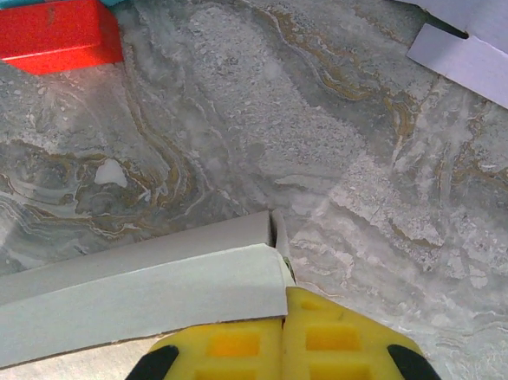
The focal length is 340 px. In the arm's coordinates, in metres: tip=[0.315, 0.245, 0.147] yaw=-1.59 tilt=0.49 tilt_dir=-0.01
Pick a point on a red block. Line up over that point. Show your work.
Red block: pixel (56, 35)
Spot straight below the gripper: (282, 243)
Offset right in the picture ~ -0.127 m
Offset up in the picture ~ 0.127 m
Picture right, in the arm's axes = (cos(yaw), sin(yaw)) = (cos(-1.59), sin(-1.59)) = (-0.019, -1.000)
Picture up, in the arm's axes = (-sin(yaw), cos(yaw)) = (1.000, -0.019)
Move = offset right * picture right + offset up * picture up = -0.127 * (-0.019, -1.000) + 0.127 * (1.000, -0.019) = (0.129, 0.125) m
Target = tip + move = (0.315, 0.245) + (0.129, 0.125) = (0.444, 0.370) m
Distance to move = sqrt(0.129**2 + 0.125**2) = 0.180 m
Lined up before moving (within 0.02 m)? 0.180 >= 0.02, so no
